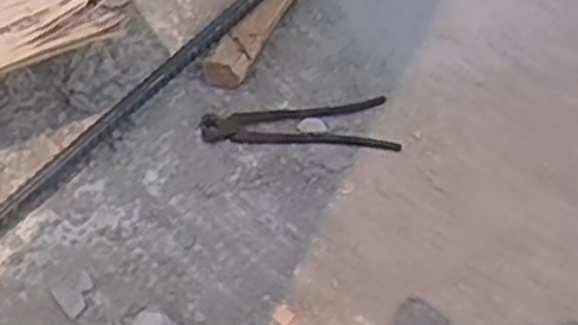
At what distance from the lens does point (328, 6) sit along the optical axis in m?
1.050

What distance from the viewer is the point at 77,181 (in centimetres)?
85.2

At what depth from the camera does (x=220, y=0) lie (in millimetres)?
1029

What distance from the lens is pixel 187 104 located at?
3.066 feet

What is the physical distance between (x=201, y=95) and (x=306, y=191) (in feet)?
0.583

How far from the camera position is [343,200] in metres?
0.861

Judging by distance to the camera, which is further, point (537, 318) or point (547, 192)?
point (547, 192)

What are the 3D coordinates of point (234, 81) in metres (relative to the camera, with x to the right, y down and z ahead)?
(-0.062, -0.091, 0.939)

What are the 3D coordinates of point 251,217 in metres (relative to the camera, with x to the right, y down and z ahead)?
(-0.038, 0.056, 0.841)

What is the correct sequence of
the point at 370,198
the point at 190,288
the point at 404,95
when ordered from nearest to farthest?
the point at 190,288 → the point at 370,198 → the point at 404,95

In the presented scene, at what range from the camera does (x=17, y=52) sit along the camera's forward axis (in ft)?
2.495

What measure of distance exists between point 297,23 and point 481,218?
1.089 ft

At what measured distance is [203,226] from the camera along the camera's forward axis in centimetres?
82.8

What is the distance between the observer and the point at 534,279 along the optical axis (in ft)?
2.724

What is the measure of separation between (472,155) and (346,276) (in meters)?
0.222

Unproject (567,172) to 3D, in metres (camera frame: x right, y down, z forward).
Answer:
(0.304, 0.011, 0.930)

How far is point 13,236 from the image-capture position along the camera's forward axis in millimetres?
797

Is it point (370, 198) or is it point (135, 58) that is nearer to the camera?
point (370, 198)

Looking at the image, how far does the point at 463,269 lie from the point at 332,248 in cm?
13.0

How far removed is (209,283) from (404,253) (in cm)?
19.9

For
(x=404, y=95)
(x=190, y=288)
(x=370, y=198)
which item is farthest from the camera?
(x=404, y=95)

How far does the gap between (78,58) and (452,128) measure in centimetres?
43.4

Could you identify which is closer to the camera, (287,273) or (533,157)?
(287,273)
